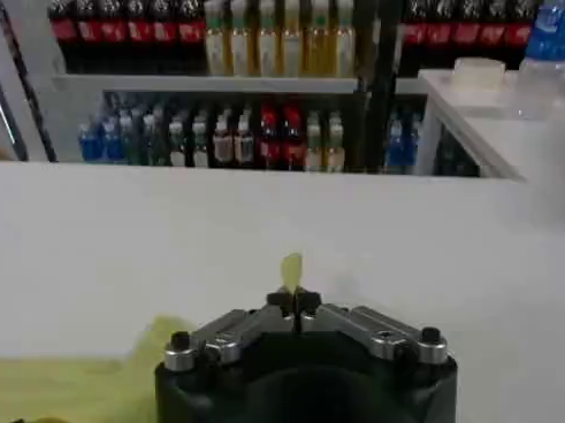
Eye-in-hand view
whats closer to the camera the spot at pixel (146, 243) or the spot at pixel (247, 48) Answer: spot at pixel (146, 243)
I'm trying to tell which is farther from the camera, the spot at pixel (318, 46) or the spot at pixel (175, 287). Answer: spot at pixel (318, 46)
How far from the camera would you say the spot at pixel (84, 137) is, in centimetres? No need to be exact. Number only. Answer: 121
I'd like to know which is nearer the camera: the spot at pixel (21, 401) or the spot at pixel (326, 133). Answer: spot at pixel (21, 401)
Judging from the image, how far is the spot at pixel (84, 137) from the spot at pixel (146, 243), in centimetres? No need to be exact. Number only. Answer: 105
